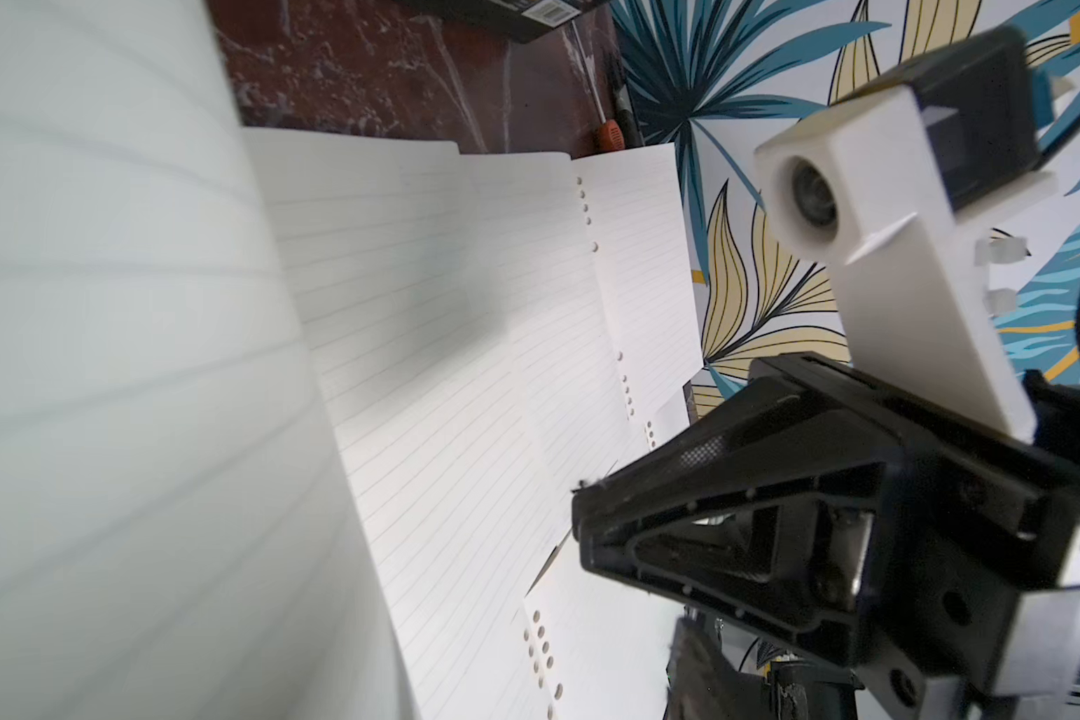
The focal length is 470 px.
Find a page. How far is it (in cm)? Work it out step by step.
Location: (629, 182)
Opposite edges: (621, 151), (670, 397)
Span in the image = sqrt((670 - 621)^2 + (397 - 151)^2) = 251 px
True span: about 21.3 cm
Distance from the camera = focal length * true span / span in the image = 470 * 21.3 / 251 = 39.9 cm
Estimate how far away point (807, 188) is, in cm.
12.7
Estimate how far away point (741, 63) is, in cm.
51.6
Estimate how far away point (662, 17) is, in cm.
53.3
